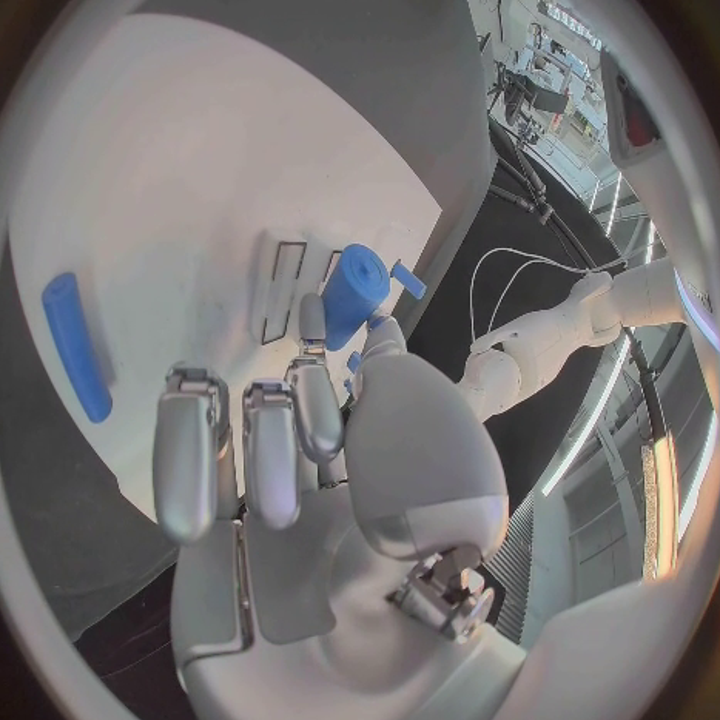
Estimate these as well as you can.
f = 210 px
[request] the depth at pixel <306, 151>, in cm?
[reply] 8.4
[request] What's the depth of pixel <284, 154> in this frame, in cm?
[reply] 7.6
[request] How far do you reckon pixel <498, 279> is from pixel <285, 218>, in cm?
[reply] 69.4
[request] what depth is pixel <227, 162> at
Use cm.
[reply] 5.9
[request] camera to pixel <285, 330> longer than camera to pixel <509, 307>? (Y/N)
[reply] N
